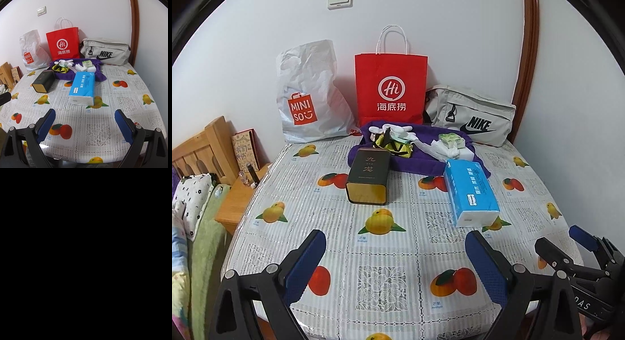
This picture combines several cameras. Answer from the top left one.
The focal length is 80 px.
Input: Which one is more in the foreground, the small green tissue packet @ 86,63 or pixel 64,51? Answer in a sentence.
Output: Between the small green tissue packet @ 86,63 and pixel 64,51, the one more in the foreground is the small green tissue packet @ 86,63.
Input: Camera-to-purple cloth @ 100,76 range? In centimeters, please. Answer in a sentence.
Output: The distance from the camera to the purple cloth @ 100,76 is 39.9 cm.
Input: Would you say the dark tin box @ 43,81 sits under 80 cm away from the camera?
Output: yep
